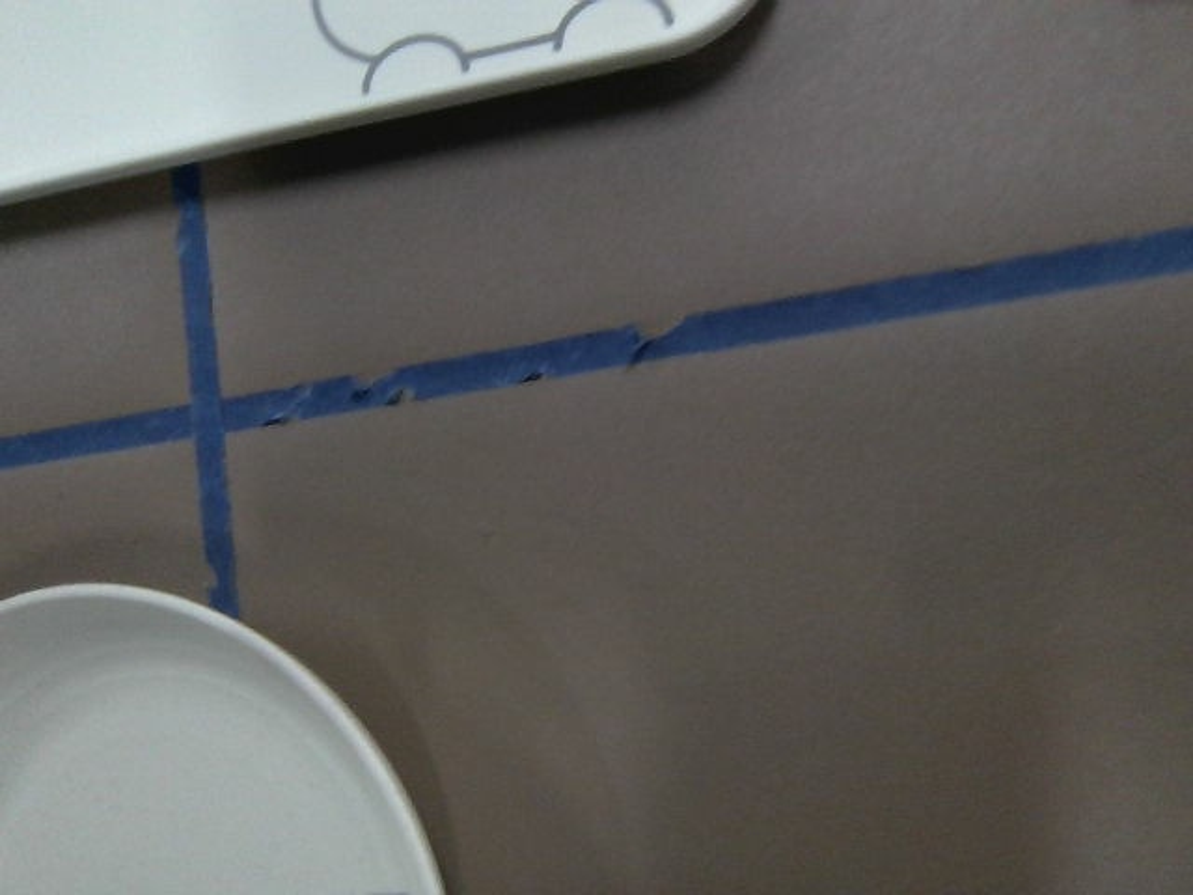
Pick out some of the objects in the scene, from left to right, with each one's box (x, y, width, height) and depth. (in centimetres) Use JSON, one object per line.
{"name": "white tray", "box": [0, 0, 753, 201], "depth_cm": 25.3}
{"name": "white tray", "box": [0, 585, 442, 310], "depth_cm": 23.9}
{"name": "blue tape", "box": [0, 406, 192, 64], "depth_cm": 24.7}
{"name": "blue tape", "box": [171, 164, 68, 453], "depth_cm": 24.6}
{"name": "blue tape", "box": [224, 328, 417, 105], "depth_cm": 21.9}
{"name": "blue tape", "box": [641, 227, 552, 135], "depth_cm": 18.8}

